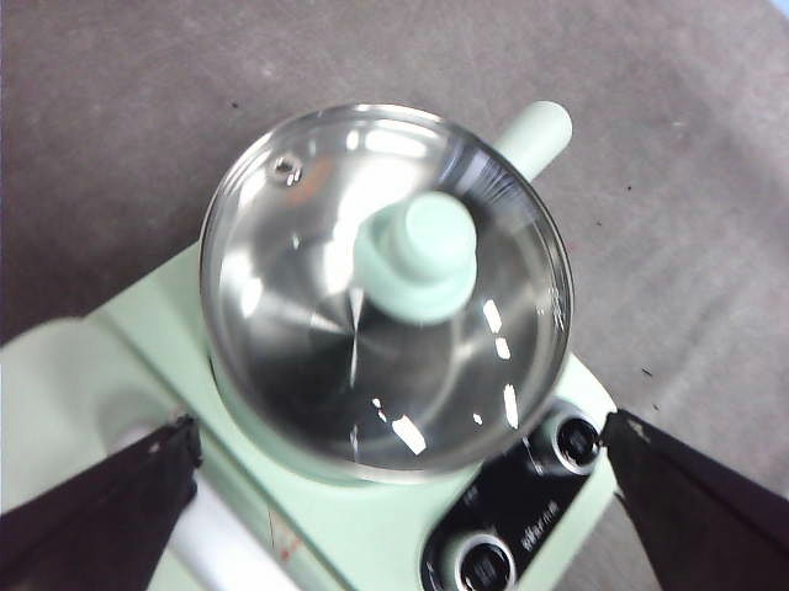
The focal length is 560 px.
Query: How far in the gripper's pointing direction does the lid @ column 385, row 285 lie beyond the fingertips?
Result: Roughly 0.084 meters ahead of the tips.
